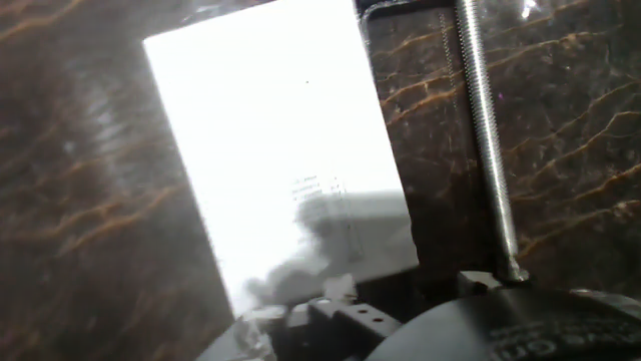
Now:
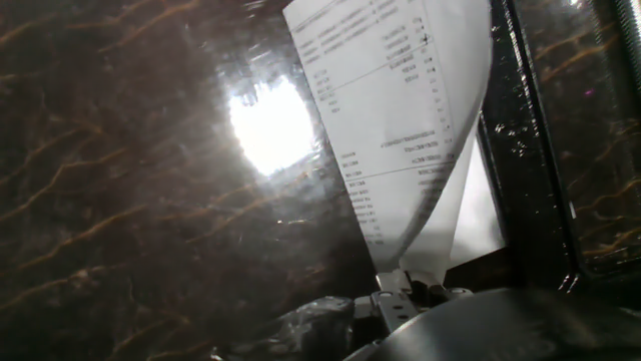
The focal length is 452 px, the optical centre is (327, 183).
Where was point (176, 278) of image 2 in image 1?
[28, 291]
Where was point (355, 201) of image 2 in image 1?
[209, 224]
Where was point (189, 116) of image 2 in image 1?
[43, 134]
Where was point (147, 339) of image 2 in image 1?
out of view
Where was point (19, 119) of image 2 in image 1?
out of view
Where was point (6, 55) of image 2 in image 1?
out of view
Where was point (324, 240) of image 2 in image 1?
[177, 259]
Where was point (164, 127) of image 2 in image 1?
[17, 143]
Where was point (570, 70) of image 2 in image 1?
[418, 112]
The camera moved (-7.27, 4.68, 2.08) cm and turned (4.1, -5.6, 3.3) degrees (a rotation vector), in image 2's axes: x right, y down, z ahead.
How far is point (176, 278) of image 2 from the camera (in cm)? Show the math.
Match in image 1: (28, 291)
Lens distortion: small
Without the rotation = (28, 291) rotated by (-4.1, 5.6, -3.3) degrees = (90, 334)
Shift in x = 90 - 176 = -86 px
Pixels from centre = 90 - 327 = -237 px
Depth = (focal length * move right - pixels from centre * move ahead) / shift = (452 * (-7.27) - (-237) * 2.08) / (-86) = (-3286.04 - (-492.96)) / (-86) = -2793.08 / (-86) = 32.5 cm
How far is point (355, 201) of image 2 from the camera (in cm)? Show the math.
Match in image 1: (209, 224)
Lens distortion: small
Without the rotation = (209, 224) rotated by (-4.1, 5.6, -3.3) degrees = (258, 261)
Shift in x = 258 - 355 = -97 px
Pixels from centre = 258 - 327 = -69 px
Depth = (focal length * move right - pixels from centre * move ahead) / shift = (452 * (-7.27) - (-69) * 2.08) / (-97) = (-3286.04 - (-143.52)) / (-97) = -3142.52 / (-97) = 32.4 cm
